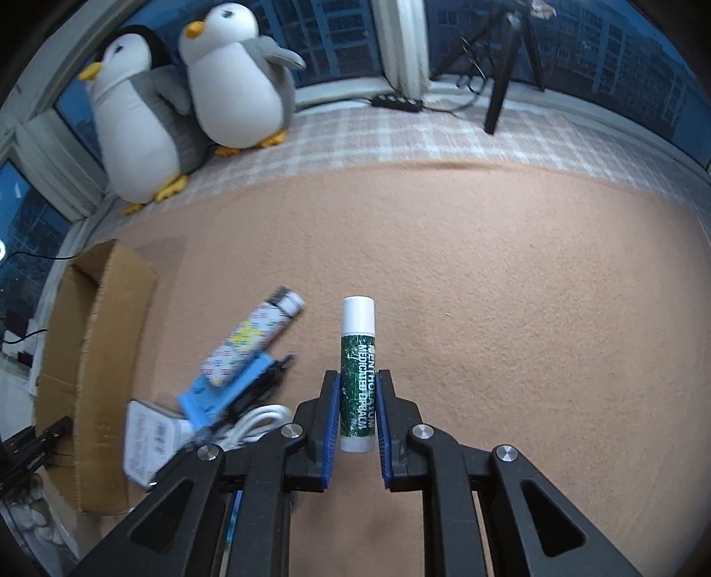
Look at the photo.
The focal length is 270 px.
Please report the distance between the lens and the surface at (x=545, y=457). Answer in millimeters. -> The surface at (x=545, y=457) sits about 120mm away.
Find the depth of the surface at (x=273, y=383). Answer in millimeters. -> 159mm, roughly.
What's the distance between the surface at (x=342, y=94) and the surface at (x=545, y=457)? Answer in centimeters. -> approx 45.1cm
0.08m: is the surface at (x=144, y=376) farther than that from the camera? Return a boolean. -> true
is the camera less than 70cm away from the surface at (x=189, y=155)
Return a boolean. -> true
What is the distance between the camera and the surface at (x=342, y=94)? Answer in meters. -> 0.298m, roughly.
